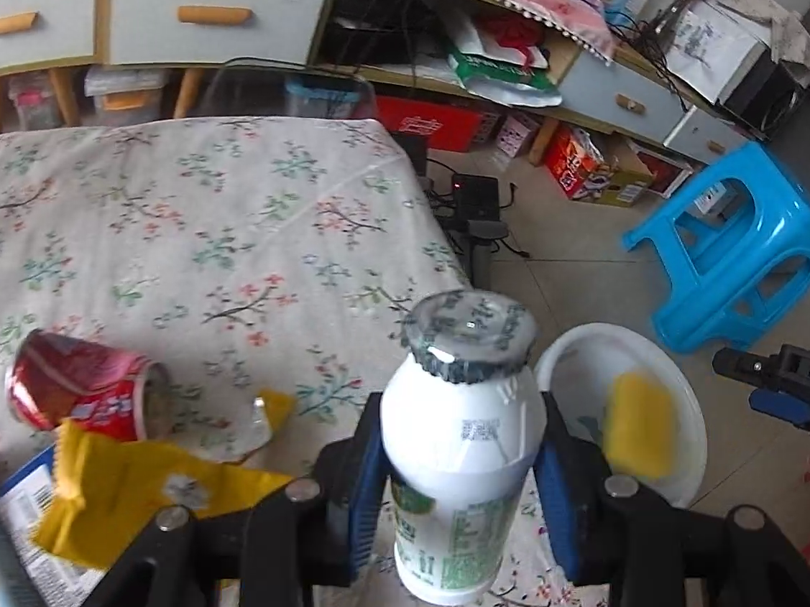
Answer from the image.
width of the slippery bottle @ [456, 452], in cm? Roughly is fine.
approx. 4 centimeters
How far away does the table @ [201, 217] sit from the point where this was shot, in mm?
approx. 272 millimeters
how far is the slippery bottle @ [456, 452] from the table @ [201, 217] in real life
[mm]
approx. 274 millimeters
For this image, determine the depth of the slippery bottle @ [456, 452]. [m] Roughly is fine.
approx. 0.09 meters
